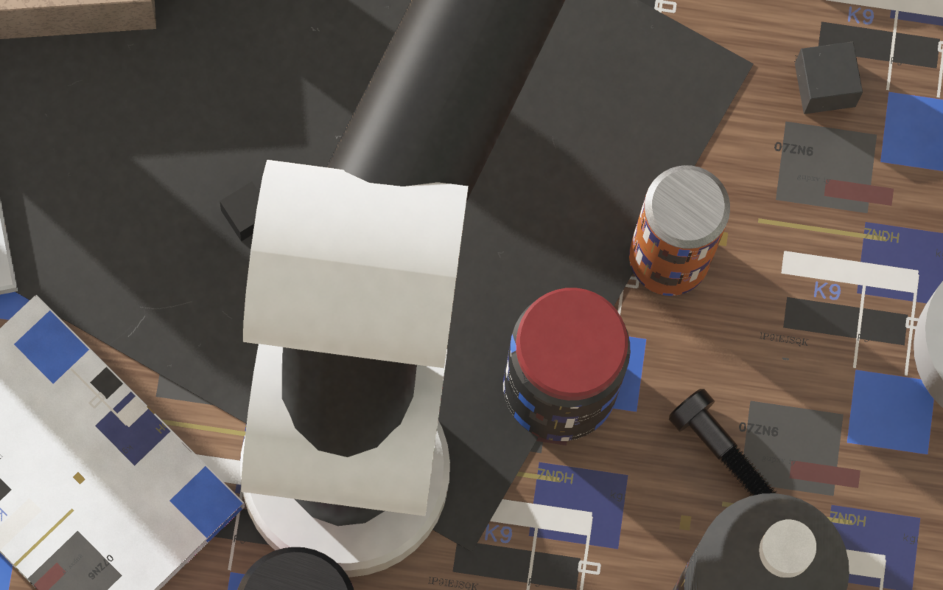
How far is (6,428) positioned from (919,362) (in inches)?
23.17

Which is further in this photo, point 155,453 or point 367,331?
point 155,453

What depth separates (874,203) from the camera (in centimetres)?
235.2

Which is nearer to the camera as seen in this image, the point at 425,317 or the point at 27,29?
the point at 425,317

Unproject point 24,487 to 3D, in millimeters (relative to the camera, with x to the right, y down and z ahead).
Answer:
(-283, 122, 2271)

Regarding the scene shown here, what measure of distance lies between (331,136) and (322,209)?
17.67 inches

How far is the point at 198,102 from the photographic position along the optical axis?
7.715ft

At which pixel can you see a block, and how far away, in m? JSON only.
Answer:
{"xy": [828, 77], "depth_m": 2.335}

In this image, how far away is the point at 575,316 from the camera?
2189 millimetres

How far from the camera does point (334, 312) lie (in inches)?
74.98

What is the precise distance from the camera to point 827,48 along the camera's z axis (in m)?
2.340

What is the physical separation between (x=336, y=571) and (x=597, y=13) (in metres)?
0.440

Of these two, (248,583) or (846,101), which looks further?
(846,101)

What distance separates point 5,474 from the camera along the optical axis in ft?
7.455

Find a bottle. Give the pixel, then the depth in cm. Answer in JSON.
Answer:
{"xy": [768, 549], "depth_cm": 198.1}

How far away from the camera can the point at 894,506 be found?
230.6cm

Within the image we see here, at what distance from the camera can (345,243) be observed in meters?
1.898

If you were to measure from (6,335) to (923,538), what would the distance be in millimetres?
603

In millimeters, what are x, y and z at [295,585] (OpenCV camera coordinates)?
(-106, 176, 2170)
